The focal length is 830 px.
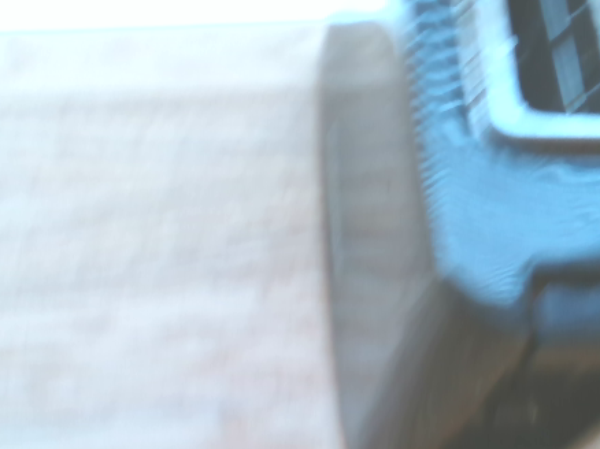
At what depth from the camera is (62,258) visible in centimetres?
33.4

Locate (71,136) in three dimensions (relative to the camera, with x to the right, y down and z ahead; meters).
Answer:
(-0.099, -0.038, 0.359)

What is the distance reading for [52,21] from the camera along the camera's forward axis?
386 mm

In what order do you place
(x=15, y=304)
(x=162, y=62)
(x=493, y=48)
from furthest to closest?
(x=162, y=62), (x=15, y=304), (x=493, y=48)

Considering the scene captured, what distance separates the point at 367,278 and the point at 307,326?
5.9cm

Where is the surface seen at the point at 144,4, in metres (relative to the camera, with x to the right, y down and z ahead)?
(-0.075, -0.107, 0.397)

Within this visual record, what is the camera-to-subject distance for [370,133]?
277mm

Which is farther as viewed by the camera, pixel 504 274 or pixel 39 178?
pixel 39 178

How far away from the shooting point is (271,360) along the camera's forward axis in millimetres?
325

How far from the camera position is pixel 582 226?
19.4 centimetres

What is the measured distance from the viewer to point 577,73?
244mm

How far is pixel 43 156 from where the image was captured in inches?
13.90

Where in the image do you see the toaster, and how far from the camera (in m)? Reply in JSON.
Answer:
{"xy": [533, 200], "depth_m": 0.196}

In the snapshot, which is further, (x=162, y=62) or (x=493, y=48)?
(x=162, y=62)

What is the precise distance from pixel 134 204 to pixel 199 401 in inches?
3.45

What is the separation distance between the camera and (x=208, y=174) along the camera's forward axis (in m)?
0.36

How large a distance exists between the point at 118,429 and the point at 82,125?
0.13 metres

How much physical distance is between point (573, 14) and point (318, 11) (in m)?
0.18
